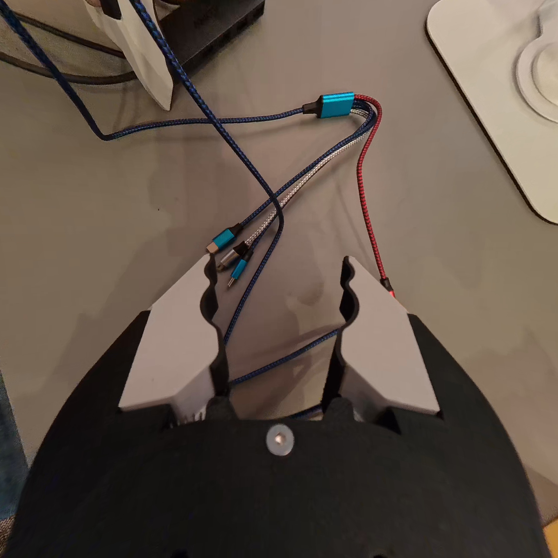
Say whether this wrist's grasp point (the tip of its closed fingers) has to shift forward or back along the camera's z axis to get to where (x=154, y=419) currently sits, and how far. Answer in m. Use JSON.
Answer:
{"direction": "back", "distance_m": 0.096}

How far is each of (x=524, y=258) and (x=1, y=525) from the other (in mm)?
1464

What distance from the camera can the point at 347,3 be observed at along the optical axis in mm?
209

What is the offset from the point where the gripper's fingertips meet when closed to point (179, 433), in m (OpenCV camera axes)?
(-0.022, 0.048, -0.102)

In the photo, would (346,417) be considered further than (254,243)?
No

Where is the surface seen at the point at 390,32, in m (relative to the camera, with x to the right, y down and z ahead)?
(0.099, -0.219, 0.208)

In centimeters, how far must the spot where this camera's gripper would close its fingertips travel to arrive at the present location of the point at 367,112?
14.4

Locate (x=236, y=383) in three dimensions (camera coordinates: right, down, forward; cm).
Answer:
(-3.0, 7.3, 16.3)

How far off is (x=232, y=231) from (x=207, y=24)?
0.155 meters

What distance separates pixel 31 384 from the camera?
6.22 inches

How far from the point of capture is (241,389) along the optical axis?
16.5 cm

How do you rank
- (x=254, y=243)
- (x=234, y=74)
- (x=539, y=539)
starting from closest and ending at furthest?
(x=539, y=539) < (x=254, y=243) < (x=234, y=74)

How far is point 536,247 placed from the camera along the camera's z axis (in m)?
0.190

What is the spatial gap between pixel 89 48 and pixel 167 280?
20.3 cm

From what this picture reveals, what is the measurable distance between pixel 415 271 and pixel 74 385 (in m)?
0.259

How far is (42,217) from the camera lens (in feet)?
0.566

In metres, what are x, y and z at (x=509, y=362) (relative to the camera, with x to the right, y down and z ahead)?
(0.174, 0.063, 0.177)

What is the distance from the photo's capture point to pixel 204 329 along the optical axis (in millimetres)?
81

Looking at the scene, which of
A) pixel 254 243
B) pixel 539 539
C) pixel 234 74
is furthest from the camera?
pixel 234 74

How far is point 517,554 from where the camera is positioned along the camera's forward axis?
1.54 inches

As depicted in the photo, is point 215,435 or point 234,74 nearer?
point 215,435

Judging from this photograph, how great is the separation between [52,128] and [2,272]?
115 millimetres

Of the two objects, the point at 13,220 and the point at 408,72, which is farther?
the point at 408,72

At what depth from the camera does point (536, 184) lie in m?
0.193

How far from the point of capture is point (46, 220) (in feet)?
0.566

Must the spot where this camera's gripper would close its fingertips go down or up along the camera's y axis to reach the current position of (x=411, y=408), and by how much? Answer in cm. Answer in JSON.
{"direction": "down", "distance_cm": 4.8}

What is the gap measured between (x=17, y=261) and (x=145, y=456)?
0.678 ft
